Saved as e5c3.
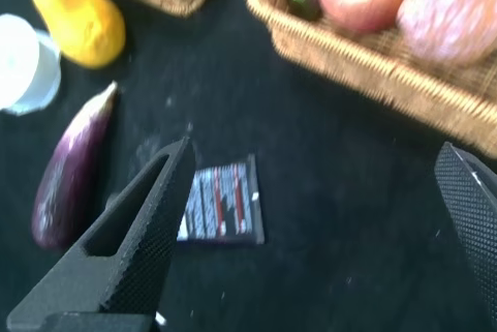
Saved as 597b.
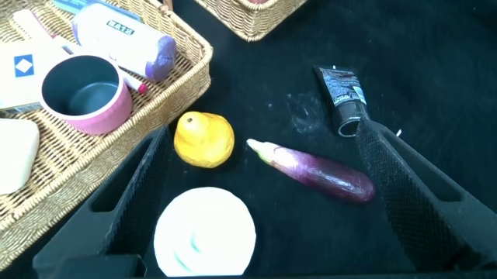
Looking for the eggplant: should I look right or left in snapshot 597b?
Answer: right
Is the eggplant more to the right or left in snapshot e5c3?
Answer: left
